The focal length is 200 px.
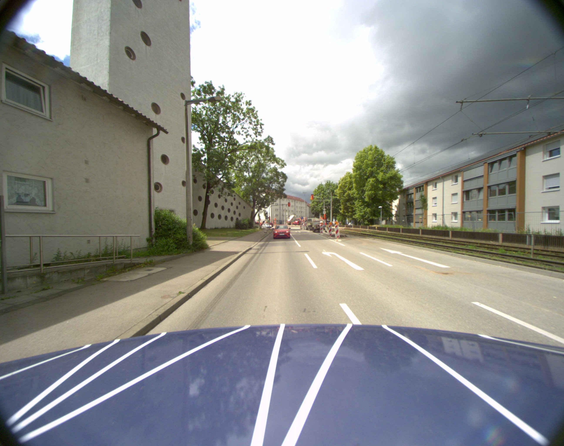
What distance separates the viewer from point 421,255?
9179 millimetres

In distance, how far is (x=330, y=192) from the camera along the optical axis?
206 ft

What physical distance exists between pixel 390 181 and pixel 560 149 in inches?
941

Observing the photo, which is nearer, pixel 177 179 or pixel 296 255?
pixel 296 255

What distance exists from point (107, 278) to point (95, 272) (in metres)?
0.33

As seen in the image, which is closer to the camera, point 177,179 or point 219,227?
point 177,179

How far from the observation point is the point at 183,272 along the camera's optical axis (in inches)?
258

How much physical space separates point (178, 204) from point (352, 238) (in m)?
18.7

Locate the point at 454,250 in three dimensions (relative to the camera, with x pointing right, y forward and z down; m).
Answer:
(9.48, 11.00, 1.38)

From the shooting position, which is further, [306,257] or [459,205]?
[459,205]

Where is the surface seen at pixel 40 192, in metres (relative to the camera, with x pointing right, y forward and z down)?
(-6.96, 5.69, -0.94)

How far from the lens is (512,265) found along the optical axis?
747cm

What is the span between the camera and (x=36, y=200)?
5.74 meters

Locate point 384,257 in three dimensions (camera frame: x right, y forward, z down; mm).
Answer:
(4700, 9199, 1480)

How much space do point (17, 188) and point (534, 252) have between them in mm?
20437

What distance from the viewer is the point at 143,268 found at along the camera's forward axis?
6700 millimetres

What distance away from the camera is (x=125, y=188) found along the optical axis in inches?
326

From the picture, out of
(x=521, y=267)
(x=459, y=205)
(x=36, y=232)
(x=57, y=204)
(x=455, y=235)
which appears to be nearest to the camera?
(x=36, y=232)

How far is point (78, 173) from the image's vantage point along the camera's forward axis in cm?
662

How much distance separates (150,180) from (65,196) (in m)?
3.52

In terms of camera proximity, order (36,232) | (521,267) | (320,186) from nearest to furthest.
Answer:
(36,232) → (521,267) → (320,186)

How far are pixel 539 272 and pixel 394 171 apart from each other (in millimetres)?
36690

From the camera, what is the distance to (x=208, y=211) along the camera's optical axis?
3307 centimetres
